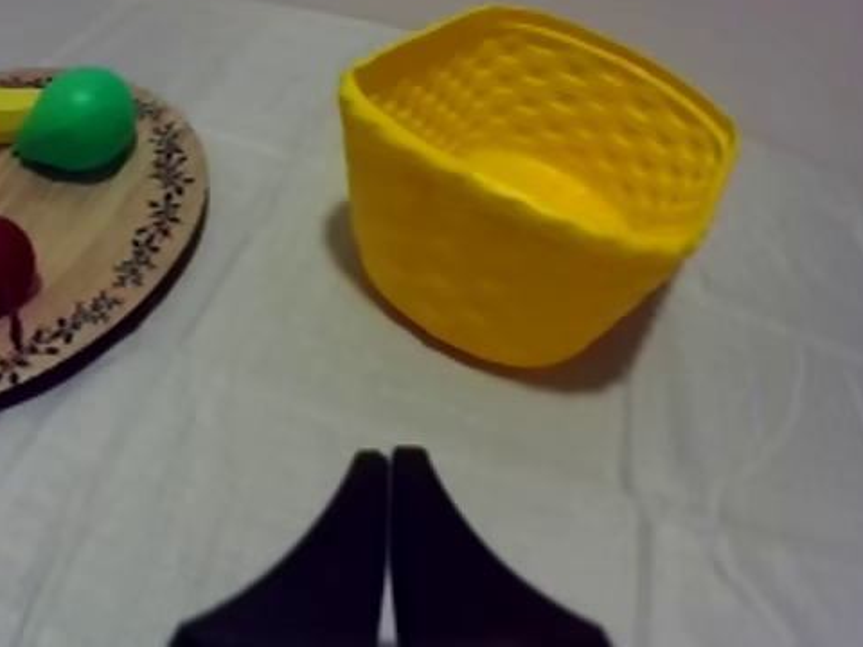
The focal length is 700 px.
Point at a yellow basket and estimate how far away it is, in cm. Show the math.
Location: (513, 259)
Endpoints: (340, 98), (676, 266)
Span in the image = √((676 - 340)² + (266 - 98)²) = 376 px
Physical span ≈ 16.0 cm
Depth = focal length × physical span / span in the image = 700 × 16.0 / 376 = 29.8 cm
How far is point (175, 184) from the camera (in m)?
0.371
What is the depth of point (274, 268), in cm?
35.9
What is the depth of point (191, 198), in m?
0.362
